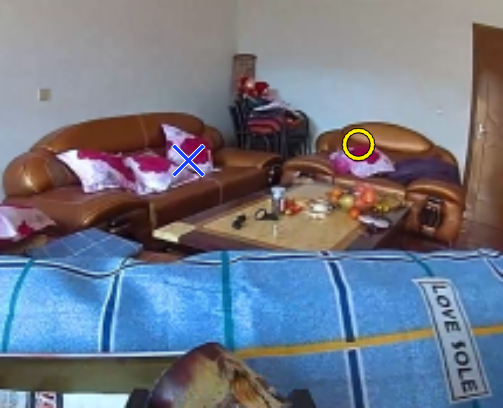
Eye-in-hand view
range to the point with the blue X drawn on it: 10 ft.
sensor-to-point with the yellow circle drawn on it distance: 12 ft.
